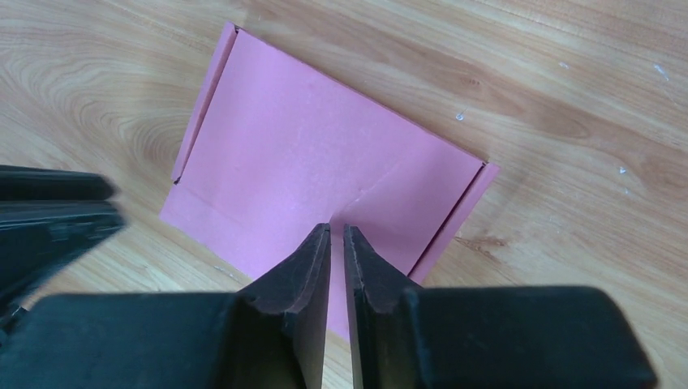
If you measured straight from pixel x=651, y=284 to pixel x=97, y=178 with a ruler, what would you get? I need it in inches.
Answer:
The distance separating pixel x=651, y=284 and pixel x=97, y=178 is roughly 9.2 inches.
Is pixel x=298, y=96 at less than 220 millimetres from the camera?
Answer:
yes
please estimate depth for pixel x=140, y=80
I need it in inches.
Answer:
In this image, the depth of pixel x=140, y=80 is roughly 7.8 inches.
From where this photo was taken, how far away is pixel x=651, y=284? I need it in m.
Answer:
The distance from the camera to pixel x=651, y=284 is 0.147 metres.
